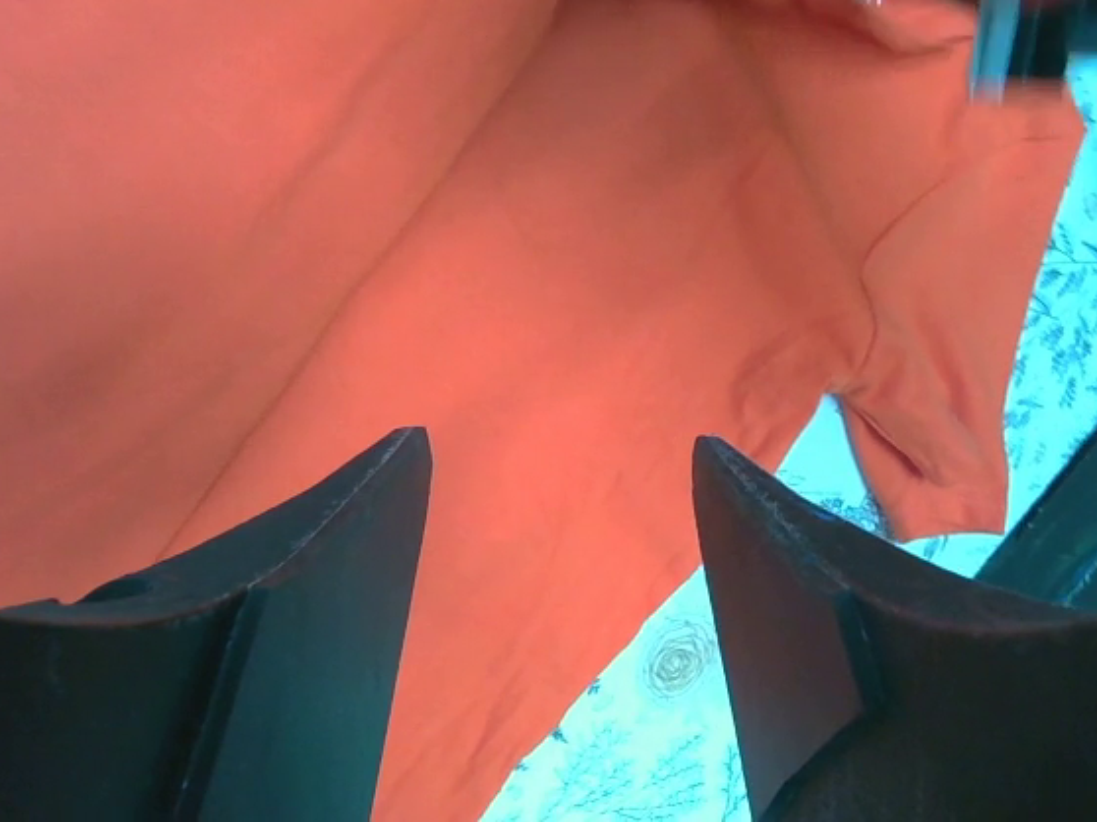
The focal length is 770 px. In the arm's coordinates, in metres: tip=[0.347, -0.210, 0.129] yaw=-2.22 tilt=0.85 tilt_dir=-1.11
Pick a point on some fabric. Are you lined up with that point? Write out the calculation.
Fabric: pixel (508, 168)
Spot straight below the gripper: (407, 371)
Gap right in the picture ~ 0.034 m
Gap up in the picture ~ 0.065 m
Picture right, in the arm's axes = (cos(yaw), sin(yaw)) = (cos(-2.22), sin(-2.22)) = (-0.605, -0.797)
Picture up, in the arm's axes = (-sin(yaw), cos(yaw)) = (0.797, -0.605)
Move = gap right * picture right + gap up * picture up = 0.034 * (-0.605, -0.797) + 0.065 * (0.797, -0.605) = (0.031, -0.066) m
Goal = tip + move = (0.347, -0.210) + (0.031, -0.066) = (0.378, -0.276) m
Distance to move = sqrt(0.031**2 + (-0.066)**2) = 0.073 m
Lined up (within 0.02 m)? 0.073 >= 0.02, so no
